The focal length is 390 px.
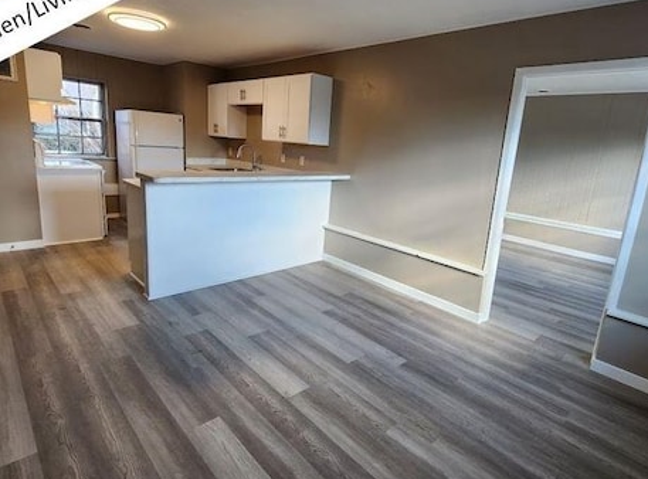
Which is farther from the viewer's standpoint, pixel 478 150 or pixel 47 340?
pixel 478 150

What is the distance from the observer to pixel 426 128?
334cm

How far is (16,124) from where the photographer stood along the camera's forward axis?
3.92 m

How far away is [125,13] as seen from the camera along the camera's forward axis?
324 centimetres

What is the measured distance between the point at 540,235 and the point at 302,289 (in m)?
3.88

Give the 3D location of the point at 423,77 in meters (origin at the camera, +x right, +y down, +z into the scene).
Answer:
(0.87, -1.41, 3.30)

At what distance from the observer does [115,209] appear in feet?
19.9

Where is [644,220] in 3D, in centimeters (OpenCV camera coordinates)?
(195, -12, 228)

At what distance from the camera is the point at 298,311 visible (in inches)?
126

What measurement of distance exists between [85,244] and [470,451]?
4427 millimetres

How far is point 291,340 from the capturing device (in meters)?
2.74

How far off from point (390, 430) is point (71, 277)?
3114mm

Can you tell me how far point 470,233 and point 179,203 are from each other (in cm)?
242

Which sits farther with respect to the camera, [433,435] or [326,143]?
[326,143]

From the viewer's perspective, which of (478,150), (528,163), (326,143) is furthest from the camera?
(528,163)

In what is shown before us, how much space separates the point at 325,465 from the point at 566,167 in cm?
524

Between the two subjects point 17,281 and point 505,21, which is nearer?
point 505,21

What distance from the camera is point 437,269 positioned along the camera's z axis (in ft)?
11.2

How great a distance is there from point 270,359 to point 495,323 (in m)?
1.89

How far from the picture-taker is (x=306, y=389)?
224 cm

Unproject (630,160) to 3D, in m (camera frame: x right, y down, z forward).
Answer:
(3.83, -0.99, 4.67)

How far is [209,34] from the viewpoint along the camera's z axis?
3.84 metres

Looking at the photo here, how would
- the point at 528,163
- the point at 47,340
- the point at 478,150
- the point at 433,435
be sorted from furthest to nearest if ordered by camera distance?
1. the point at 528,163
2. the point at 478,150
3. the point at 47,340
4. the point at 433,435
